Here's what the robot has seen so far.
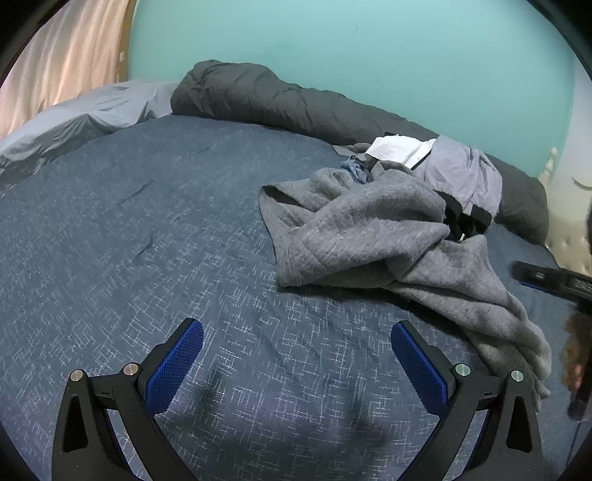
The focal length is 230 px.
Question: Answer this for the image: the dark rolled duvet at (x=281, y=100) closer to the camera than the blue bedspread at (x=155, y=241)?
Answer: no

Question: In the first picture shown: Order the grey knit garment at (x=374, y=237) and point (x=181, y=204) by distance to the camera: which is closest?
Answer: grey knit garment at (x=374, y=237)

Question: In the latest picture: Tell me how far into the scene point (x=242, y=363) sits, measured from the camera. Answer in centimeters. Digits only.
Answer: 16.5

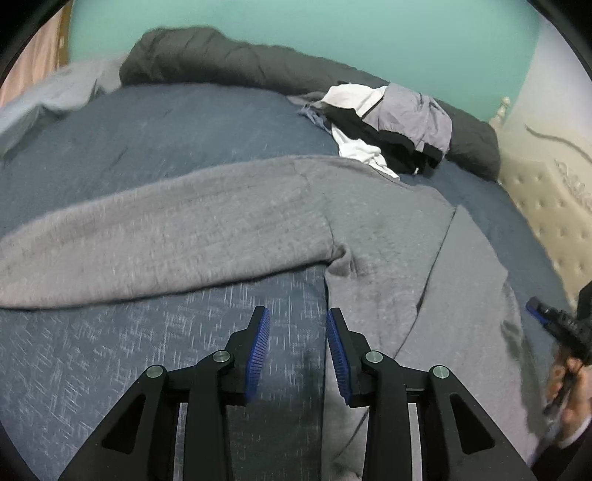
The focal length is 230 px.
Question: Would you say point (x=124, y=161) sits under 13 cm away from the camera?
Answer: no

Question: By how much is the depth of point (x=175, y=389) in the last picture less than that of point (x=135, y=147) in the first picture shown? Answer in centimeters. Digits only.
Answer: 37.5

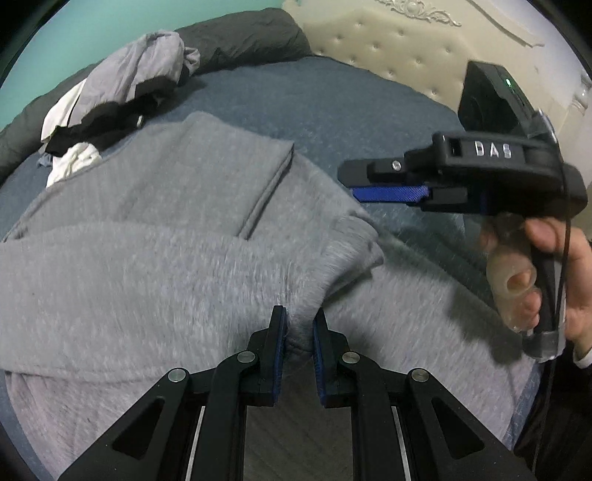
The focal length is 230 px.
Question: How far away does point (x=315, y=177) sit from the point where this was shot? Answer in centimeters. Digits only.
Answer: 25.1

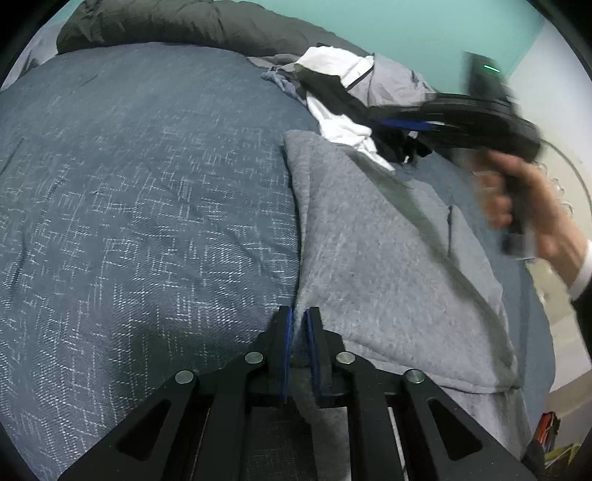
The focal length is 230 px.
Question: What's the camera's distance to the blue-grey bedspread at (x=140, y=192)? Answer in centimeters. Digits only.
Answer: 13.3

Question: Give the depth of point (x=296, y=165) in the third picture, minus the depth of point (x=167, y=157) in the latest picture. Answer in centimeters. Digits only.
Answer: 10.6

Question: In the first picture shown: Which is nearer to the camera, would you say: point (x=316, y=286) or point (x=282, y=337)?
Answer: point (x=282, y=337)

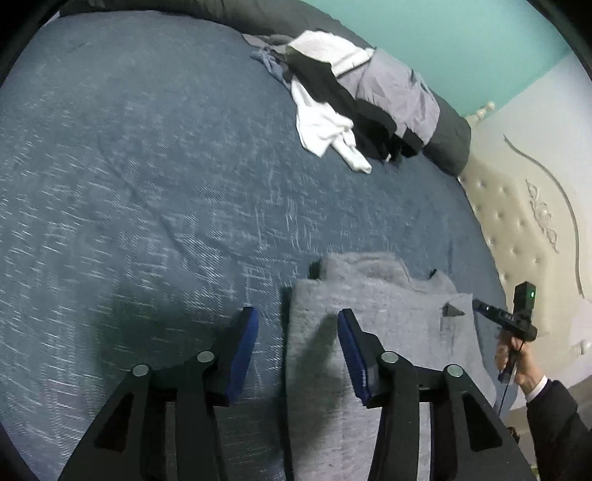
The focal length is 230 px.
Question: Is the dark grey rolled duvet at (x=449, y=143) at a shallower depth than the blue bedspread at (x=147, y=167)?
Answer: no

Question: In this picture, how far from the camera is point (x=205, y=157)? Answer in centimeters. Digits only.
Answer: 17.2

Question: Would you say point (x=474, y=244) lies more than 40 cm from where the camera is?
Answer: yes

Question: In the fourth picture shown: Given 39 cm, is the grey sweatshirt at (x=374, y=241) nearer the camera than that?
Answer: yes

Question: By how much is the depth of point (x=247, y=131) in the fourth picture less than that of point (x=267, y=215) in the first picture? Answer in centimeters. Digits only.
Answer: 9.2

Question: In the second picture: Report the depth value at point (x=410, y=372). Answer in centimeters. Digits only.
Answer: 7.1

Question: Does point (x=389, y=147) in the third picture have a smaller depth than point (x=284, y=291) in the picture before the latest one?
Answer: no

